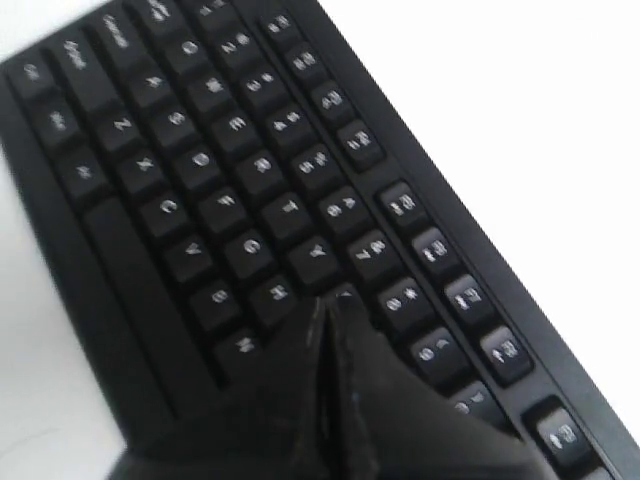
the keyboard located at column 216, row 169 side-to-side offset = left by 39 millimeters
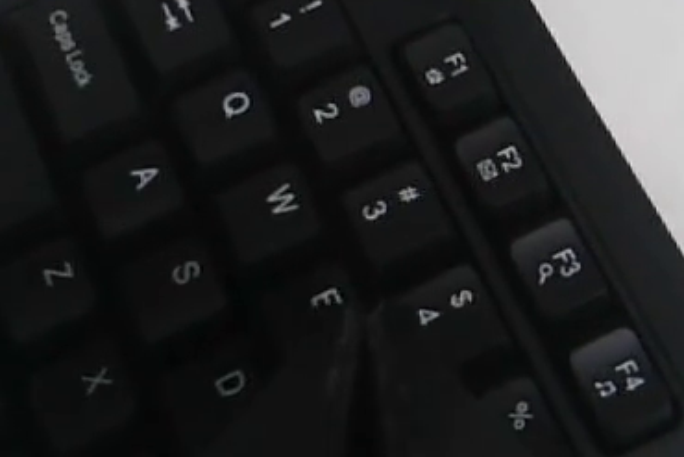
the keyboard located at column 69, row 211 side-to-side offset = left by 48 millimeters
